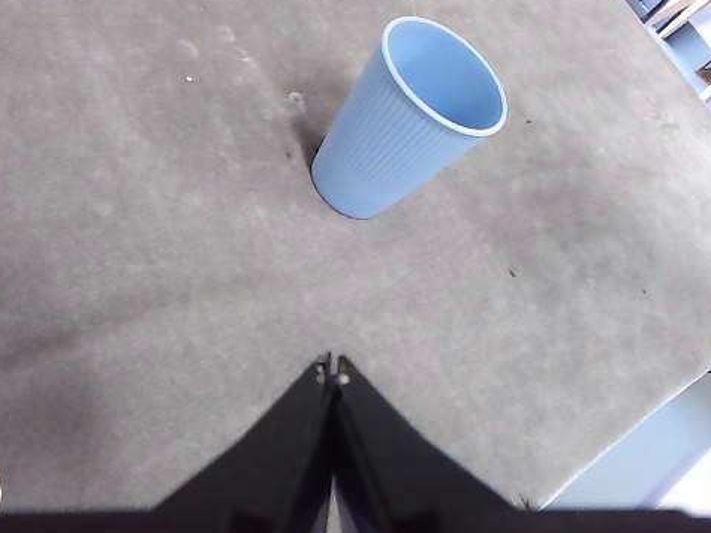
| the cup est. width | 6.8 centimeters |
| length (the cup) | 12.0 centimeters |
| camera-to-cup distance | 35.7 centimeters |
